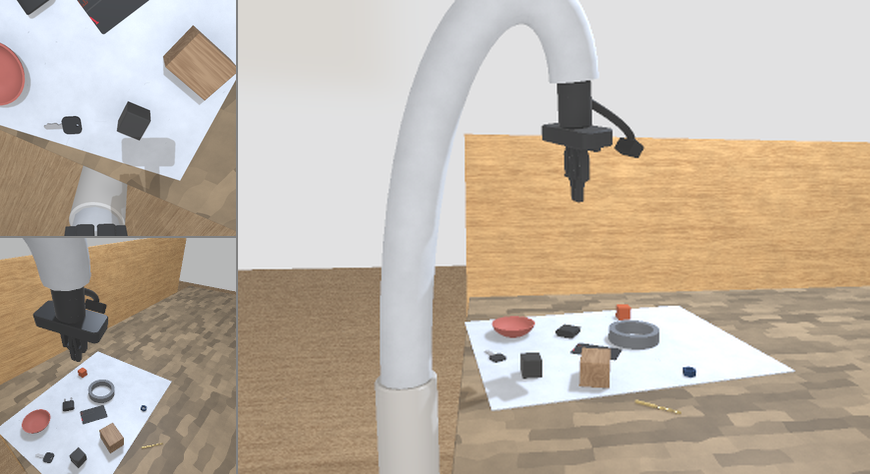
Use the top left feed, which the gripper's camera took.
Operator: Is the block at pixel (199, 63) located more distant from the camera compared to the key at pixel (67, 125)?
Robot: no
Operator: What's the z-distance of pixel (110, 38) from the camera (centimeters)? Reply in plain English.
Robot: The z-distance from the camera to pixel (110, 38) is 35.8cm.
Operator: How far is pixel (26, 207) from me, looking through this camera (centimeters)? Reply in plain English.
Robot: Looking through the camera, pixel (26, 207) is about 163.0cm away.
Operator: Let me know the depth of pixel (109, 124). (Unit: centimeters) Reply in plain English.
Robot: In this image, the depth of pixel (109, 124) is roughly 41.2cm.
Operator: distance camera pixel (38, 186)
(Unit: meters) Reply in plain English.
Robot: The distance from the camera to pixel (38, 186) is 1.551m.
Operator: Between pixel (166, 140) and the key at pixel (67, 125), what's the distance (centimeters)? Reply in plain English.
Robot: Pixel (166, 140) and the key at pixel (67, 125) are 13.7cm apart.
